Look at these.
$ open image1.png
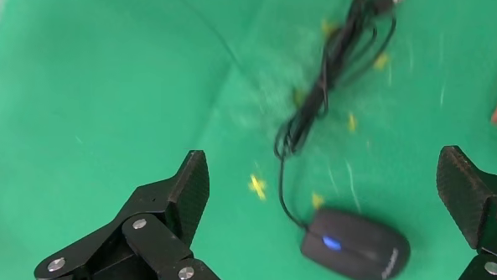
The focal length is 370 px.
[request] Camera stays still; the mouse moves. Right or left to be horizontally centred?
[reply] Left
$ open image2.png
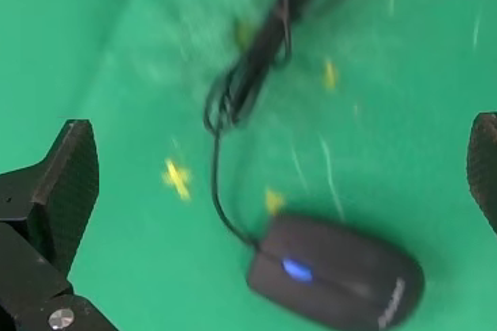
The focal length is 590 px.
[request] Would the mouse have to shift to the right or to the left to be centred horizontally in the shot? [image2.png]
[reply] Left
